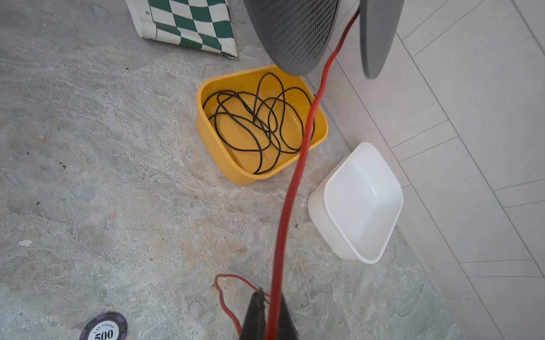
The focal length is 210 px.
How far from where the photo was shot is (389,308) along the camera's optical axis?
43.8 cm

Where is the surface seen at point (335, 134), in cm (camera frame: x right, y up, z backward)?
(16.2, 8.1, -55.4)

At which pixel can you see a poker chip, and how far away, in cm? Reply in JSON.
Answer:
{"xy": [102, 336], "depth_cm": 20.7}

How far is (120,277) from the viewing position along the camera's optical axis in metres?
0.234

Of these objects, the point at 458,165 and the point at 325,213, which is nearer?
the point at 325,213

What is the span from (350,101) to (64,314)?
0.617 meters

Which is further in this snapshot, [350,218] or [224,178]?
[350,218]

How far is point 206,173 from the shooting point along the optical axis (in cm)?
33.2

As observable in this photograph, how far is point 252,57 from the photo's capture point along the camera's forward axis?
48.8 cm

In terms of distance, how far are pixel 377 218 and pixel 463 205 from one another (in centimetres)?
18.3

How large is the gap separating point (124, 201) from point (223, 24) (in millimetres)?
365

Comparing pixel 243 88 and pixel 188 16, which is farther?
pixel 188 16

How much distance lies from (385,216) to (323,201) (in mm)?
202

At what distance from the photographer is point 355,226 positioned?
0.468m

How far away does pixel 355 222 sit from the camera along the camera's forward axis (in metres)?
0.472

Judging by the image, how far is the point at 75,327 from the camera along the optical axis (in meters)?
0.202

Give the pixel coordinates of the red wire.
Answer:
(291, 193)

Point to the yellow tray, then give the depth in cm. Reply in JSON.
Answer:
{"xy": [203, 117], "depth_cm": 29.2}

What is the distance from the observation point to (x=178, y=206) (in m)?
0.295

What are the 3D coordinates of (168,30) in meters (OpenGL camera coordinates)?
(-0.169, 0.210, -0.354)
